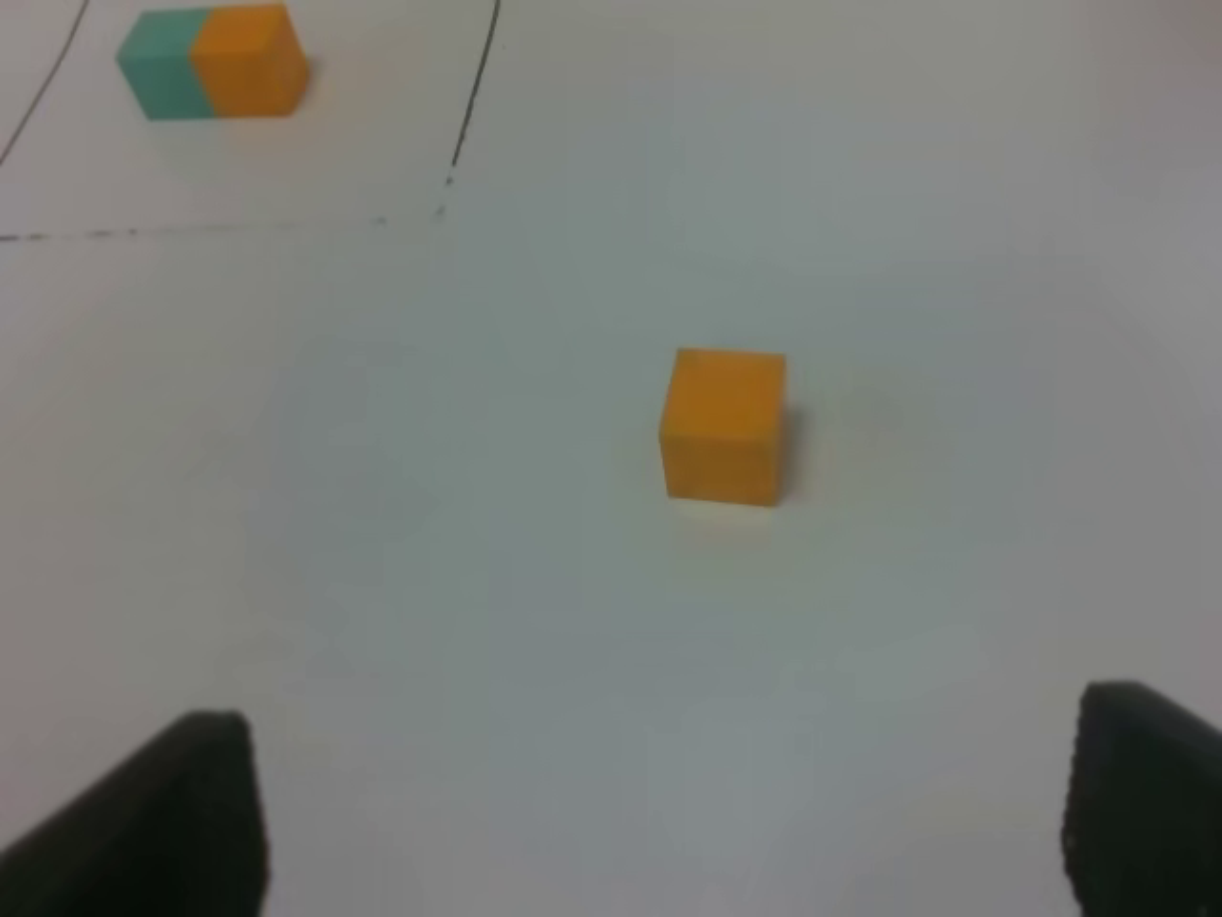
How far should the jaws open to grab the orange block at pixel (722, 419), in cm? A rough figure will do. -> Around 4 cm.
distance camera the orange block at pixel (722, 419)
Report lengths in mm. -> Around 396 mm.
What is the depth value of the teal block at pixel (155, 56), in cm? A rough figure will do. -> Around 57 cm.
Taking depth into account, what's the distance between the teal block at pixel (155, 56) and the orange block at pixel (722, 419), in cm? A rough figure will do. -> Around 36 cm.
